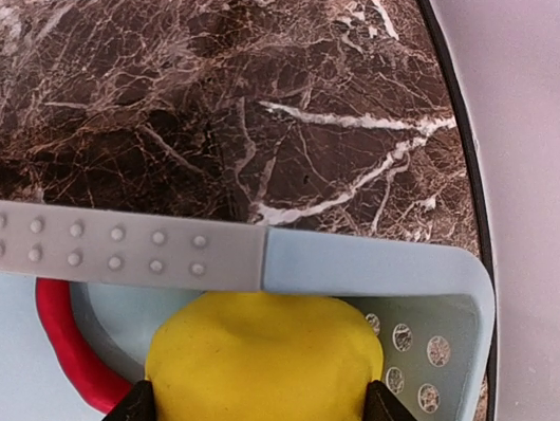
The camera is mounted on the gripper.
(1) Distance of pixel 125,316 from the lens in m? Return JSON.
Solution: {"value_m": 0.121}
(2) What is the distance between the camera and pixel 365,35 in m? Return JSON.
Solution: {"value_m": 0.168}
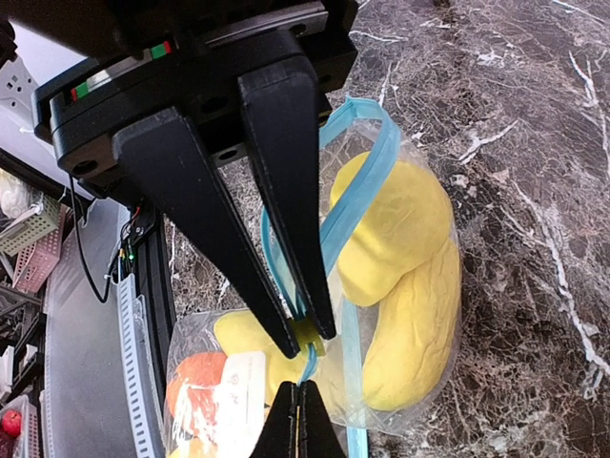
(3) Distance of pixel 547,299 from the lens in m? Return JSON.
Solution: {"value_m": 0.174}
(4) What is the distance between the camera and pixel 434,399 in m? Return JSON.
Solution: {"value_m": 0.190}
